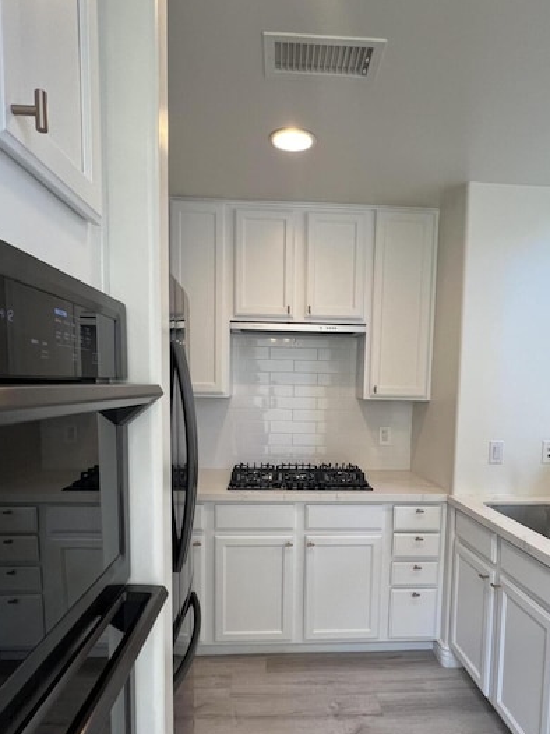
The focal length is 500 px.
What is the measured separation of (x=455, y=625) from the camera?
2.37 metres

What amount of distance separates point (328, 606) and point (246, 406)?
1291 mm

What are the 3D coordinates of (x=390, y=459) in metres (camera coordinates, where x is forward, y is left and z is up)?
(3.18, -0.76, -0.63)

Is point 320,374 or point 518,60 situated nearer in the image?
point 518,60

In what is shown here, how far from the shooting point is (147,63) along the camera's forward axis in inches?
40.5

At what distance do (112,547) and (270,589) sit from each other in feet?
6.17

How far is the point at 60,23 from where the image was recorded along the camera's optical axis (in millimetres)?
820

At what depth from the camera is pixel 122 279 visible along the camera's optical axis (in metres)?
1.01

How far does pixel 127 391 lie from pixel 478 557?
2046 mm

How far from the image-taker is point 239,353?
3167 mm

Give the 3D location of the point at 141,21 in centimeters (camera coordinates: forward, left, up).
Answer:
(103, 24, 62)

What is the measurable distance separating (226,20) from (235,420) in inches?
81.4

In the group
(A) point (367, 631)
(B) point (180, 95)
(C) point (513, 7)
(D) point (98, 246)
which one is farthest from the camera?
(A) point (367, 631)

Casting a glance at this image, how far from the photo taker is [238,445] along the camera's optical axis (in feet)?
10.3

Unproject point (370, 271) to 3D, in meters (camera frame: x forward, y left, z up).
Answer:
(2.91, -0.55, 0.52)

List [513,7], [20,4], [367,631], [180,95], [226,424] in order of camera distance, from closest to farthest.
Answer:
[20,4]
[513,7]
[180,95]
[367,631]
[226,424]

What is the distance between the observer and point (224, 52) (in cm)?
169

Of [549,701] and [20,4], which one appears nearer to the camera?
[20,4]

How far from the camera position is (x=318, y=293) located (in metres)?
2.88

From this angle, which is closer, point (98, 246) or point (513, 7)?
point (98, 246)

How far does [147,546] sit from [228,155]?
1.93m

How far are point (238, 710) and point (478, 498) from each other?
5.10 feet

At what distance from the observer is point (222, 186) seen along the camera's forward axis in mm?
2758
